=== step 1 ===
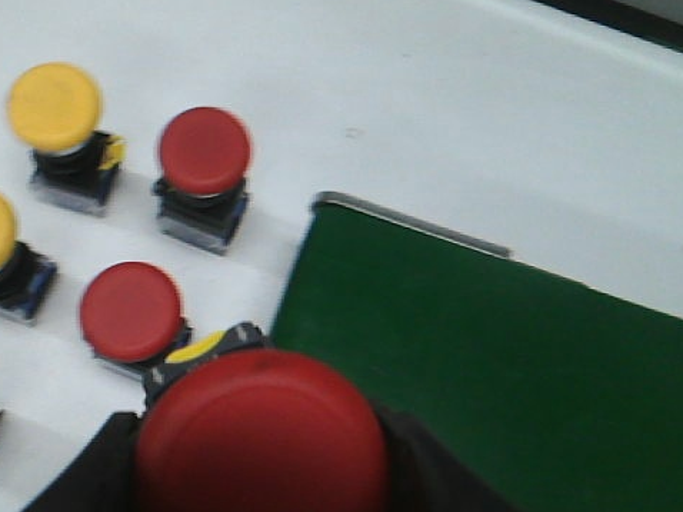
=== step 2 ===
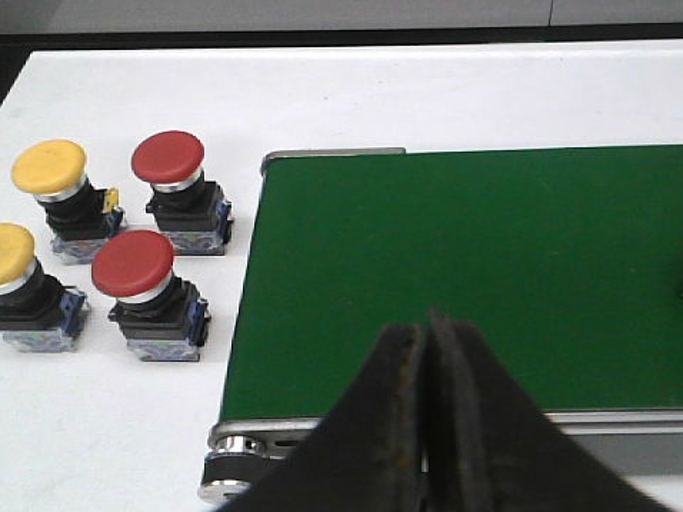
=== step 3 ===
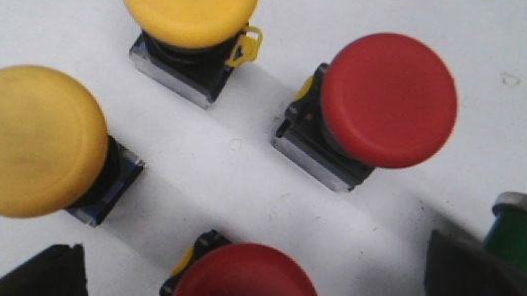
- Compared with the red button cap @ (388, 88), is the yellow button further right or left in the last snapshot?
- Left
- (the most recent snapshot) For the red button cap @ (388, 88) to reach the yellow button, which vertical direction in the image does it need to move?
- Down
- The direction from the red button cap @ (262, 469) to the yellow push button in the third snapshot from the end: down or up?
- Up
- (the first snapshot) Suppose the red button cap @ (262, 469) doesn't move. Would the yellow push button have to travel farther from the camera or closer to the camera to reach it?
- Closer
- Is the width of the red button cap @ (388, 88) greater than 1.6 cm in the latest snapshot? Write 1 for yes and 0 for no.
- 1
